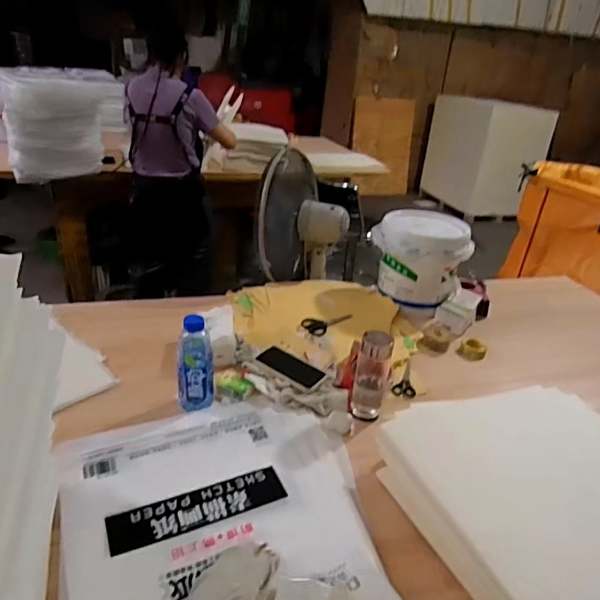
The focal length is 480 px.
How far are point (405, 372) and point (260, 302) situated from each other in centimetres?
43.1

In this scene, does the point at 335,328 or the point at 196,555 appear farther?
the point at 335,328

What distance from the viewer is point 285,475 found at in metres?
0.83

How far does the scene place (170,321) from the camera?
1.20m

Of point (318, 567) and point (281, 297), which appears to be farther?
point (281, 297)

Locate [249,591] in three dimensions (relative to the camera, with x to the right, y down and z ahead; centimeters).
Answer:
(-4.9, 28.3, 46.9)

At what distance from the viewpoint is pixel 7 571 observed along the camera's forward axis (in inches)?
14.61

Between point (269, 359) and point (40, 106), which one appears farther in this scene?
point (40, 106)

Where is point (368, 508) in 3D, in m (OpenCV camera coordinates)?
(0.111, 0.338, 0.784)

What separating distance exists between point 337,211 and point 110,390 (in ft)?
2.60

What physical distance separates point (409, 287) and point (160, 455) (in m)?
0.79

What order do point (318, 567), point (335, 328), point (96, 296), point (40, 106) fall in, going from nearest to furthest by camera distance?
1. point (318, 567)
2. point (335, 328)
3. point (40, 106)
4. point (96, 296)

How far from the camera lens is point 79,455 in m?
0.79

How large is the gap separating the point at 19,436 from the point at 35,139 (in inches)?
80.80

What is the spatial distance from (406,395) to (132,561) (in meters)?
0.62

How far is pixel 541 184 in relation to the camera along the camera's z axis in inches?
83.35

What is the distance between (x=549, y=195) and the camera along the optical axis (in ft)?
6.80

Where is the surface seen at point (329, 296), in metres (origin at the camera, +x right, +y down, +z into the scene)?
(0.081, -0.009, 1.326)

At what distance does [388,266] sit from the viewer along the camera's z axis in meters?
1.35

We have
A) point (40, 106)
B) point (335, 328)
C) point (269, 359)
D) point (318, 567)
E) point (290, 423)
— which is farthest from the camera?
point (40, 106)

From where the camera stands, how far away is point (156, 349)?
1154 millimetres

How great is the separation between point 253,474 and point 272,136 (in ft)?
7.75

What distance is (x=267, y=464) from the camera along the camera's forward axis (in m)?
0.85
